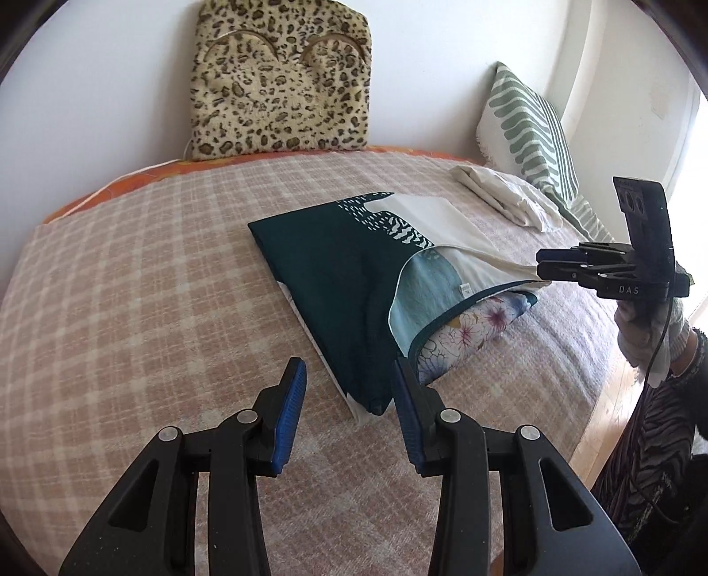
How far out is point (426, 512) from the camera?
11.9 centimetres

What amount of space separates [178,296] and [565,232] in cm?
77.0

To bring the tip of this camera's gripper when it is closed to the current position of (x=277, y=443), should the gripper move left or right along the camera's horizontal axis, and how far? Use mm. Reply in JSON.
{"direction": "left", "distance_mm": 20}

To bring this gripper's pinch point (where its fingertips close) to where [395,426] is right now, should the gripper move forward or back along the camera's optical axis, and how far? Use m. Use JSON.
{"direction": "forward", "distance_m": 0.029}

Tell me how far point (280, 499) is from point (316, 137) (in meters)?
0.546

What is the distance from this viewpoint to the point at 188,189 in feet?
1.036

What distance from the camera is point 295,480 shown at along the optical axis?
12.7cm

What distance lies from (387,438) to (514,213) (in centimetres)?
46.5

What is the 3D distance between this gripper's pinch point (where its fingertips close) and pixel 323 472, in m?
0.070

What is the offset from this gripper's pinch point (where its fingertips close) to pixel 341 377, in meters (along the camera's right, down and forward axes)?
(-0.004, 0.018, 0.037)

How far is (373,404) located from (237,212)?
25.5 cm

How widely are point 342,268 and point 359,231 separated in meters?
0.050

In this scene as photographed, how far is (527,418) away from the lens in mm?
170

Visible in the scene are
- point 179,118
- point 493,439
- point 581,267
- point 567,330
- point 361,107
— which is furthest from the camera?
point 361,107

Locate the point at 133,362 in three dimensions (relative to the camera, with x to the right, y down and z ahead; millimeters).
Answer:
(-159, 50, 150)

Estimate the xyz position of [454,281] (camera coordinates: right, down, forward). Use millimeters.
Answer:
(94, -11, 229)

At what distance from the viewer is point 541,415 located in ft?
0.566

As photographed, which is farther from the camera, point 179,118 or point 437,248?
point 179,118

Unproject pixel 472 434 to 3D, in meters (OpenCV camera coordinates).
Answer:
(0.035, 0.040, 0.063)

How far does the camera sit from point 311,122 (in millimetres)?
452

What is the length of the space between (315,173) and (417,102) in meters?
0.485

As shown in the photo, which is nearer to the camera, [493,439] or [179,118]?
[493,439]

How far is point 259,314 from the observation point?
0.661 feet

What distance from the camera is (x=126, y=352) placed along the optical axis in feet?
0.501

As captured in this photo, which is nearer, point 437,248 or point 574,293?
point 437,248

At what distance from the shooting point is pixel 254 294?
214 mm

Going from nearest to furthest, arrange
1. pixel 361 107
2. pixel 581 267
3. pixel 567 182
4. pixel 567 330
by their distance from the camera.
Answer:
pixel 581 267 → pixel 567 330 → pixel 361 107 → pixel 567 182
